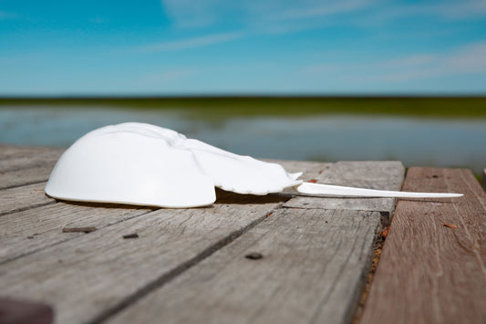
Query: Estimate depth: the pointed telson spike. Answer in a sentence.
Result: It's 0.753m away.
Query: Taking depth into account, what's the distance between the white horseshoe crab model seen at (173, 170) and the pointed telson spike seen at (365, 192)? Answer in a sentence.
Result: The distance is about 0.216m.
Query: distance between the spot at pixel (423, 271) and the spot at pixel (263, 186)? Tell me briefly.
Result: Straight line: 0.228m.
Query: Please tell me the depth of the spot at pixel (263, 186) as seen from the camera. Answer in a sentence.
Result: It's 0.726m away.
